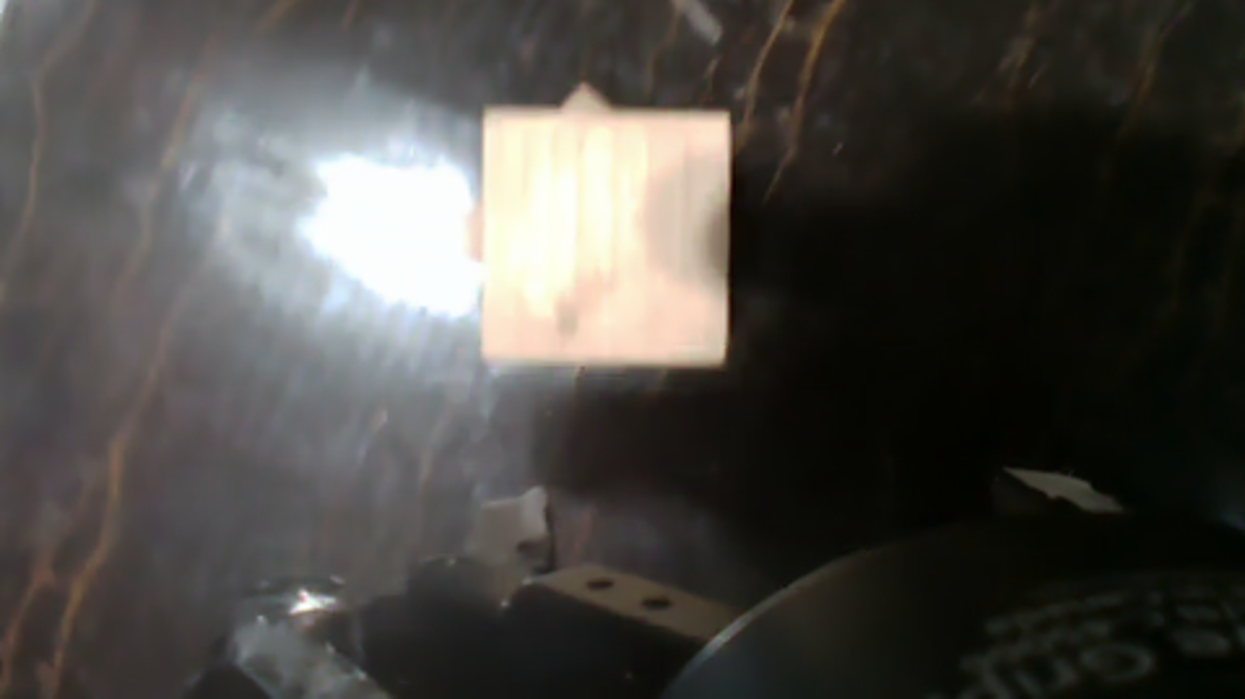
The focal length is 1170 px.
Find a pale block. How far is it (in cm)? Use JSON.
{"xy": [604, 235], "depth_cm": 22.8}
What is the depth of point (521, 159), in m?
0.228
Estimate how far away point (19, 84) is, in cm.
37.7
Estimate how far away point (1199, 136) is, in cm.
38.2
